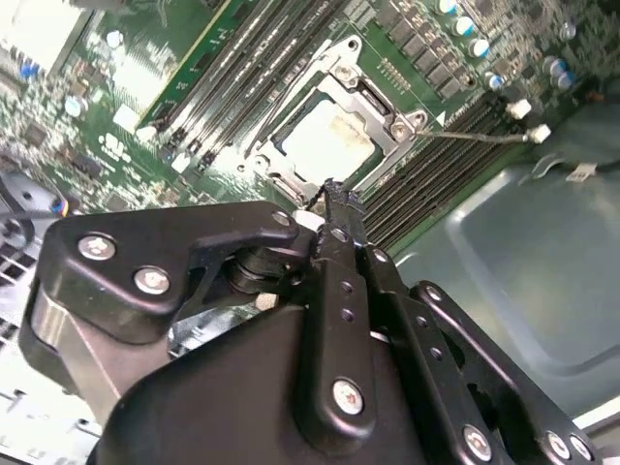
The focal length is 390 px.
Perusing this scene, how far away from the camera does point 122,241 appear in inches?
2.90

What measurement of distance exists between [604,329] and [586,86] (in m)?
0.143

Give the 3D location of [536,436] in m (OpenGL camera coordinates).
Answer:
(0.047, -0.043, -0.079)

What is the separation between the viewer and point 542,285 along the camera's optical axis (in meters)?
0.174

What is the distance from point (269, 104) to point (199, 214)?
0.450 feet

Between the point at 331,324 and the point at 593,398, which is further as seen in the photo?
the point at 593,398

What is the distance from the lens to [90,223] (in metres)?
0.073

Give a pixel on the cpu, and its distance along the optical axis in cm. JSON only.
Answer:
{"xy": [328, 139], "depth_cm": 21.9}

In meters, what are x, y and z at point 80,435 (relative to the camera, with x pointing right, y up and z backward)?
(-0.142, -0.128, -0.238)

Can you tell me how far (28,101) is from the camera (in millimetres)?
214

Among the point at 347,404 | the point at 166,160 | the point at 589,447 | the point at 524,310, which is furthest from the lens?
the point at 166,160

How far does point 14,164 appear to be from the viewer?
9.15 inches

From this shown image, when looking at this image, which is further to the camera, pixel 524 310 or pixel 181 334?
pixel 181 334

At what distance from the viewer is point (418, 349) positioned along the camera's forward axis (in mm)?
82

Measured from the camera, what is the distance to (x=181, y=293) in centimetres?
7.1

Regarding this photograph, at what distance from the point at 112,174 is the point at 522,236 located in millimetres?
240

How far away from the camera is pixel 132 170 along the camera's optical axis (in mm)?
236

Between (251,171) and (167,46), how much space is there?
8.1 cm
